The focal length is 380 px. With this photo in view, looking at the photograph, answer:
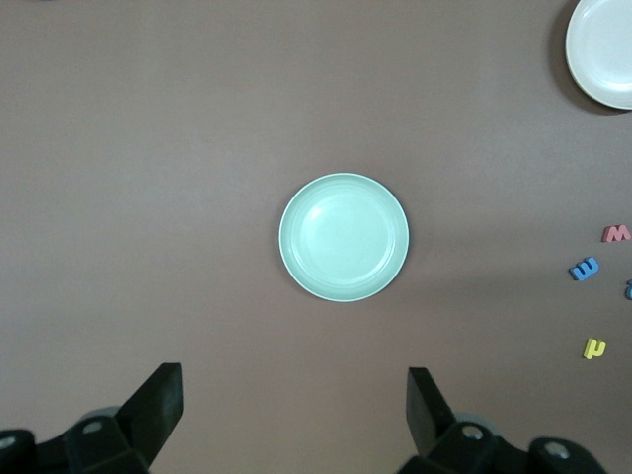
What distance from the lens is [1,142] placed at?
0.63 m

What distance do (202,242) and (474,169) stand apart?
451mm

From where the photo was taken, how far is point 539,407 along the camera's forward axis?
631 millimetres

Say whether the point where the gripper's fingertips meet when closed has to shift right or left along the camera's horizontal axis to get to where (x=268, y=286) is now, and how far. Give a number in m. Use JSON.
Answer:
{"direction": "left", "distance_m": 0.074}

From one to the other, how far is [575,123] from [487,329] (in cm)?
34.9

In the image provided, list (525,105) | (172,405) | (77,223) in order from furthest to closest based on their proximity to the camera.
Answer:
(77,223) → (525,105) → (172,405)

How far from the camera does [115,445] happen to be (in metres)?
0.10

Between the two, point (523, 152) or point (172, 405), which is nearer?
point (172, 405)

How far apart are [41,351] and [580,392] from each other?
91.5 centimetres

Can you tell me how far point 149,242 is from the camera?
0.63 m

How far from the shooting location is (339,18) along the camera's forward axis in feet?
1.92

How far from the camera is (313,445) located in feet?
2.15

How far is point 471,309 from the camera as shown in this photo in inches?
24.42

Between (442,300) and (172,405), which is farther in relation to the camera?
(442,300)

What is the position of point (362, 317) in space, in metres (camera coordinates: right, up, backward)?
(0.072, -0.125, -0.630)

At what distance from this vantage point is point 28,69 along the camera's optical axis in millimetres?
614

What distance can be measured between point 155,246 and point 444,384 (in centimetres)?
53.3

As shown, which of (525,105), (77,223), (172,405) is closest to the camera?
(172,405)

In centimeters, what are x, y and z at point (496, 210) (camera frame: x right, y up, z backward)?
(28.0, 4.8, -60.4)

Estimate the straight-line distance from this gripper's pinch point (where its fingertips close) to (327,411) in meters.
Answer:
0.54

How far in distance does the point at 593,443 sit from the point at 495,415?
0.554 ft

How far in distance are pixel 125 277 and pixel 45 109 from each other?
11.95 inches

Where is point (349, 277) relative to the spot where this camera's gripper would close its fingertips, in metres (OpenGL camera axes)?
(0.058, 0.003, -0.451)

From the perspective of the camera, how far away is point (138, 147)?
619mm

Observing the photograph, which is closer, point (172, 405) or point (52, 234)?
point (172, 405)

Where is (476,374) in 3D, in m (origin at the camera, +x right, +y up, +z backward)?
(0.261, -0.221, -0.630)

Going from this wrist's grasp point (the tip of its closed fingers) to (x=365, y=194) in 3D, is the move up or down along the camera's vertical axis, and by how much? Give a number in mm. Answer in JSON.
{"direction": "up", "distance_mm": 136}
